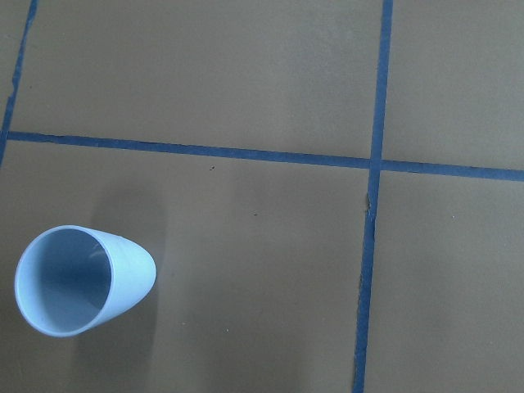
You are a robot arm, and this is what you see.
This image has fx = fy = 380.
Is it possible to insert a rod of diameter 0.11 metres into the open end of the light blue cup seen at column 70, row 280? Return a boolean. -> False
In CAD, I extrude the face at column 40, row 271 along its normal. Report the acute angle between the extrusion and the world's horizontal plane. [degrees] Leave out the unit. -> 0
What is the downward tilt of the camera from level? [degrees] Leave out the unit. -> 79
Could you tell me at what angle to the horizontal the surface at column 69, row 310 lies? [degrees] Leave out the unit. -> 85
